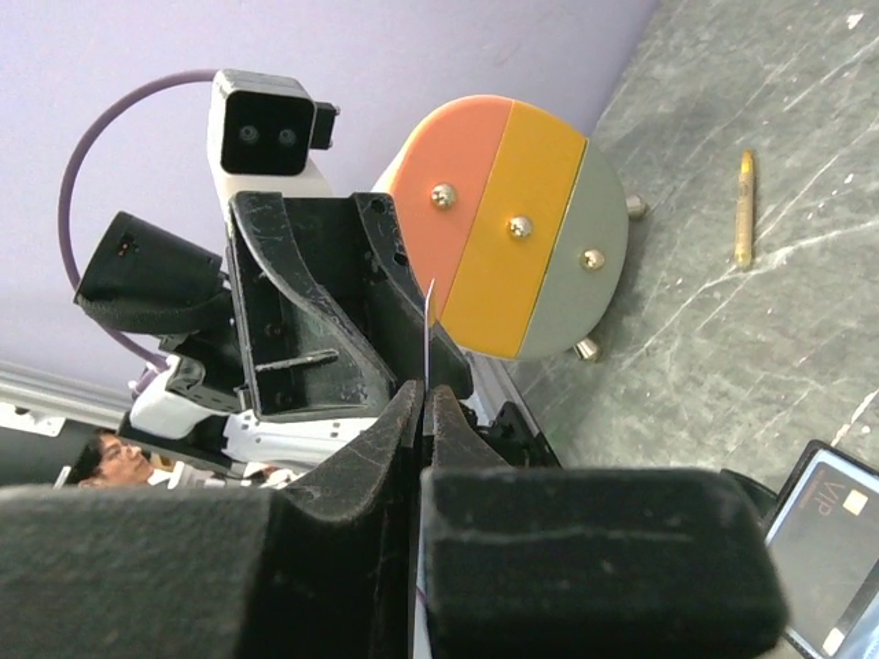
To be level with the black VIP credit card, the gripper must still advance 1.6 centimetres.
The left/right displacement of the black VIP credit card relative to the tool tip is 20.4 centimetres right.
